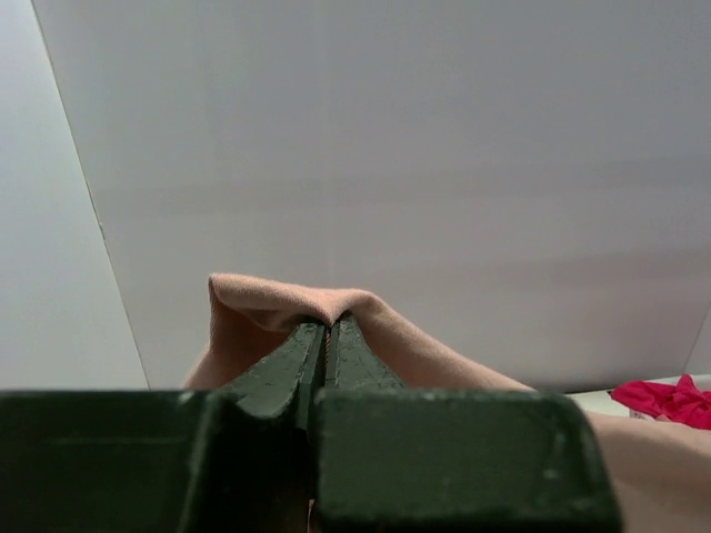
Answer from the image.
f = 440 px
Operator: dist point (361, 139) to point (284, 156)?
A: 61 mm
B: 130 mm
Robot: B
Operator: Pick the farther one: point (76, 353) or point (284, 156).
A: point (76, 353)
B: point (284, 156)
Robot: B
Operator: Range to point (361, 139)?
A: 724 mm
B: 352 mm
C: 1489 mm
D: 3063 mm
Robot: A
Operator: Which is nearer in depth, point (280, 311) or point (174, 174)?
A: point (174, 174)
B: point (280, 311)
Robot: B
Operator: Range to point (261, 142)?
A: 702 mm
B: 1791 mm
C: 1121 mm
Robot: A
Operator: Point (536, 465) to point (76, 353), how far?
A: 708 mm
B: 1289 mm
Robot: A
Operator: Give me the depth of point (536, 465).
A: 15 mm
B: 30 mm
Robot: B
